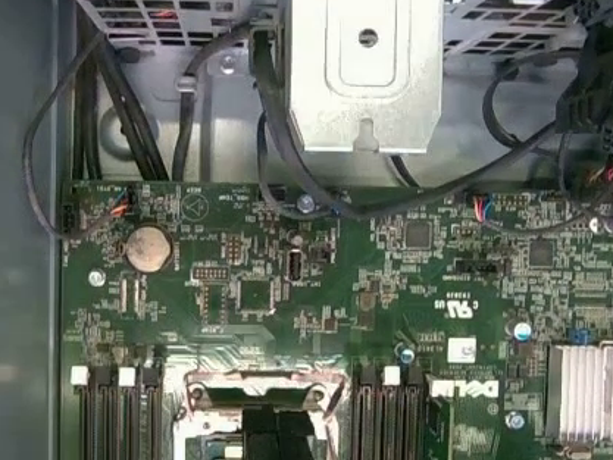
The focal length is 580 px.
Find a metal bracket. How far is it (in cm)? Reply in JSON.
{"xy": [366, 12], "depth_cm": 18.4}
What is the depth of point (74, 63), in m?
0.244
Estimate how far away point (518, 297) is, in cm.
27.2
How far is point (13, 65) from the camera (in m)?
0.212
